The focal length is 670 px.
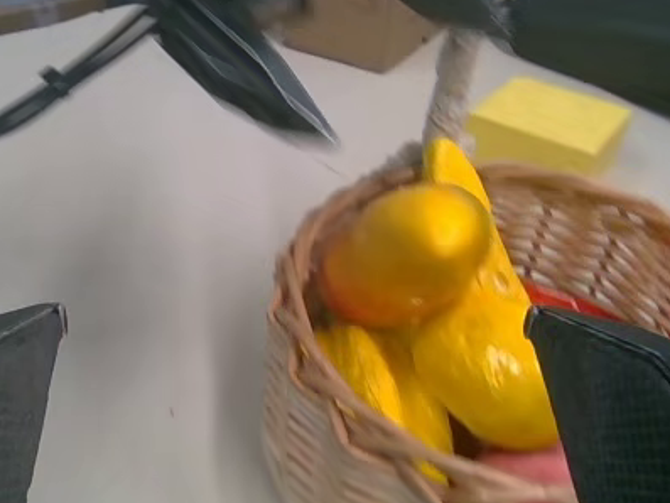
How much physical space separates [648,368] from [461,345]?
0.612 ft

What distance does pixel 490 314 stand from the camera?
0.265m

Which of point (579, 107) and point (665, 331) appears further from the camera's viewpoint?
point (579, 107)

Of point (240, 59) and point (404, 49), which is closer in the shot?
point (240, 59)

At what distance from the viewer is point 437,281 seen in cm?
25.1

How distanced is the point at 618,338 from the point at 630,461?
0.014 meters

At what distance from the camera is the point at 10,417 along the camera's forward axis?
0.076 meters

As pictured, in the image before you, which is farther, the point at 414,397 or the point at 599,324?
the point at 414,397

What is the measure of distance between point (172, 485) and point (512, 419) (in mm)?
145

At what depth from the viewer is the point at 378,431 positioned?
0.681 ft

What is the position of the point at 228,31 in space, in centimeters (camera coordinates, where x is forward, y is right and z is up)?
(20.2, -3.2, 6.7)

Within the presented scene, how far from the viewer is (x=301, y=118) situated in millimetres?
212

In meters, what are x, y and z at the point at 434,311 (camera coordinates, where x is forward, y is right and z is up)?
(0.270, 0.038, -0.024)

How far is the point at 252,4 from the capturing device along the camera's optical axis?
0.221 meters

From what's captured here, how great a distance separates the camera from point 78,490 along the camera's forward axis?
27.7 cm

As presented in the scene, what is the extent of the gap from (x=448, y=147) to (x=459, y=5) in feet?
0.357

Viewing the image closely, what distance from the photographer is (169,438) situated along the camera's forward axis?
0.998ft

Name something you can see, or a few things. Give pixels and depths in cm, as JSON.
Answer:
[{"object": "yellow cube block", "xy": [545, 124], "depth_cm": 54.1}, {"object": "glossy yellow-orange mango", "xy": [402, 252], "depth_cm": 24.8}]
